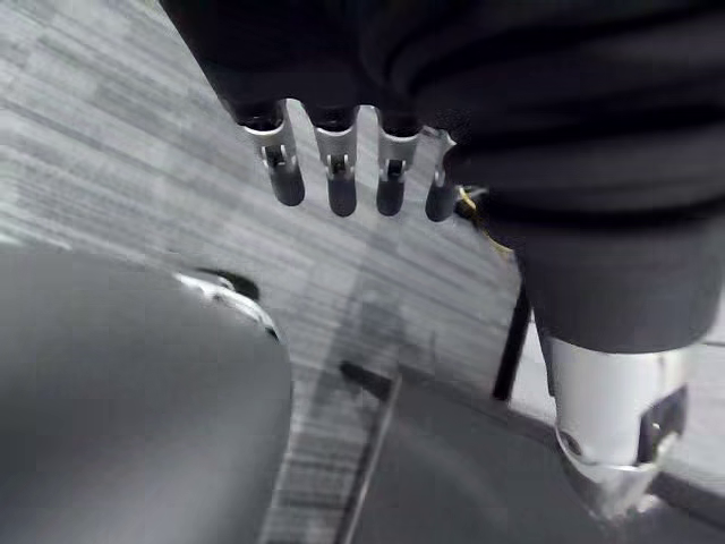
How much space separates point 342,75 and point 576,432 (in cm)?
10.7

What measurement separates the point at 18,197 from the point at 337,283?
47.5 cm

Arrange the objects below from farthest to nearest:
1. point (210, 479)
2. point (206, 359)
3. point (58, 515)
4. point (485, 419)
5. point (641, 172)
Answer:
1. point (485, 419)
2. point (206, 359)
3. point (210, 479)
4. point (58, 515)
5. point (641, 172)

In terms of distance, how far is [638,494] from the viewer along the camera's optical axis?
0.343ft

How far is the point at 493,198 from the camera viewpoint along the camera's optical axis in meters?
0.065

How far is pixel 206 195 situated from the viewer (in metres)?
0.571

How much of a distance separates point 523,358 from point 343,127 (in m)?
0.838

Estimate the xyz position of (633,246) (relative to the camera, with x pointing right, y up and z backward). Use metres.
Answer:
(0.037, 0.005, -0.048)

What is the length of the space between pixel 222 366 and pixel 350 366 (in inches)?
21.44

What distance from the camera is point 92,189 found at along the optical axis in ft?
1.632

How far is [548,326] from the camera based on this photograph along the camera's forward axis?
0.244ft

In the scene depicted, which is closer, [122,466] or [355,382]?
[122,466]

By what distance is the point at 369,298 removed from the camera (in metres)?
0.705

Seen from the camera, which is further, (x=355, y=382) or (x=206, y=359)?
(x=355, y=382)

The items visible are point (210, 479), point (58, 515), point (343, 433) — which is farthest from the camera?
point (343, 433)

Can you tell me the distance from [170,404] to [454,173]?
0.126 meters

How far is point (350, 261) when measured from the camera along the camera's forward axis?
68.5 cm

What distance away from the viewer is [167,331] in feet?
0.504

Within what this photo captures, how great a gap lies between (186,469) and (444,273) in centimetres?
72.3

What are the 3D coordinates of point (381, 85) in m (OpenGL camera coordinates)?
(0.002, 0.041, -0.072)

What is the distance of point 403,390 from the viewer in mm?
445

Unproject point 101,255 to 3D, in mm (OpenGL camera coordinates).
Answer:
(-397, 40, -503)

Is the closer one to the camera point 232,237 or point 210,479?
point 210,479
